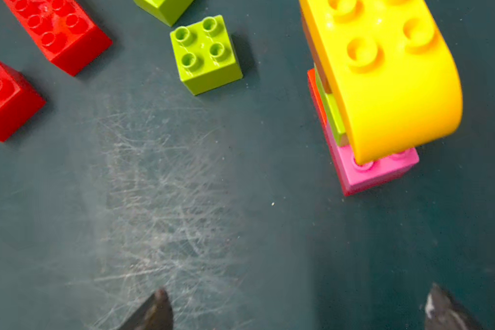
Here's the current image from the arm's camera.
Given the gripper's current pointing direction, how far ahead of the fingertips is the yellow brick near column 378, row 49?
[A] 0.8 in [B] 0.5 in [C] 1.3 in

[C] 1.3 in

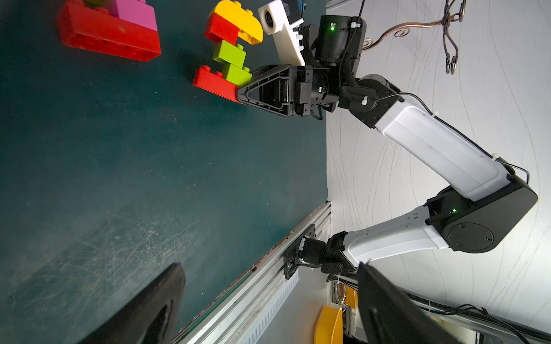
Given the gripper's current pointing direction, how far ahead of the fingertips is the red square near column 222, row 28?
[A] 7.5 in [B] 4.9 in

[A] 7.5 in

